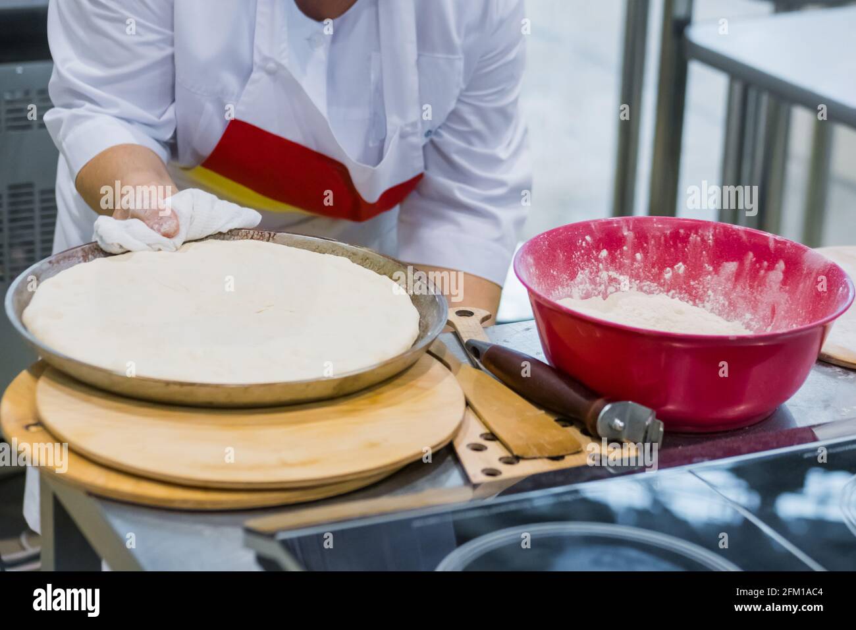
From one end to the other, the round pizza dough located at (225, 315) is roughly 32.7cm.
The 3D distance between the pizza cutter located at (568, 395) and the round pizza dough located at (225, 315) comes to 29.7cm.
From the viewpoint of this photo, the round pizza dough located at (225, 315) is 119.9cm away.
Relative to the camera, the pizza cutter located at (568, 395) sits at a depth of 112.6cm.
